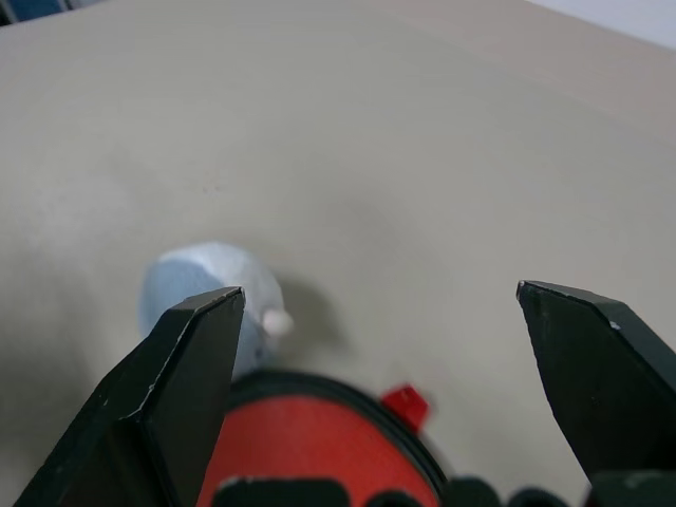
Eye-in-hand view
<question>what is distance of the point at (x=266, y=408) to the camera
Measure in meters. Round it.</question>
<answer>The depth is 0.22 m.</answer>
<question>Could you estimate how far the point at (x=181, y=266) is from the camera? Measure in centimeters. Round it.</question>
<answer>It's 21 cm away.</answer>
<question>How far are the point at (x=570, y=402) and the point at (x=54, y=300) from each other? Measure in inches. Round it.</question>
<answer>Looks like 12 in.</answer>
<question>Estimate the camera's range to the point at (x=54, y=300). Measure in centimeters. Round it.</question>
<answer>27 cm.</answer>
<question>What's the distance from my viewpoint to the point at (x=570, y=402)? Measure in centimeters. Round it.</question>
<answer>The camera is 8 cm from the point at (x=570, y=402).</answer>
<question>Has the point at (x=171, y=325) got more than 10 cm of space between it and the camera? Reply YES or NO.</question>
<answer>NO</answer>
